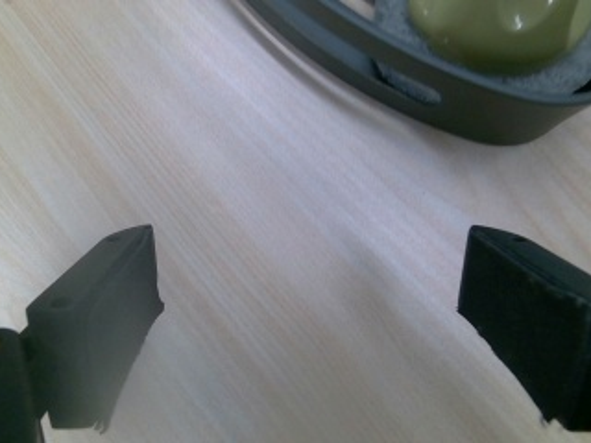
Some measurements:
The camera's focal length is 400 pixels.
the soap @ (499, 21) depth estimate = 12.4cm.
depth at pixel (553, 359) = 7.3cm.
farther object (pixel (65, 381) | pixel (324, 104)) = Pixel (324, 104).
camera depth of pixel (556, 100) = 12.1cm.
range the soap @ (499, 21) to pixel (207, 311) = 14.0cm.
